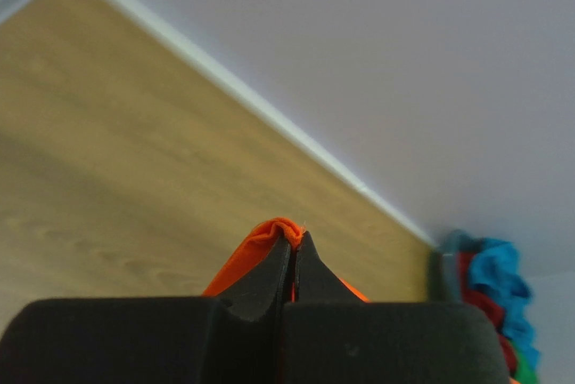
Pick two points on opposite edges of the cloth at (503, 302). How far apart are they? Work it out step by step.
Physical size ~ 24.5 cm
Edges: (484, 242), (520, 351)
Apparent size = sqrt((520 - 484)**2 + (351 - 242)**2) = 115 px
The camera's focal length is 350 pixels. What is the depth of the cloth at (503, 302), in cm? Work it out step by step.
Depth = focal length * physical size / apparent size = 350 * 24.5 / 115 = 74.6 cm
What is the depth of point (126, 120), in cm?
44.5
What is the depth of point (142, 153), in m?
0.443
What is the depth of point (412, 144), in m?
0.633
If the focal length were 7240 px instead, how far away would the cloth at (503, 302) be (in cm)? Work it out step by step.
Depth = focal length * physical size / apparent size = 7240 * 24.5 / 115 = 1542.4 cm
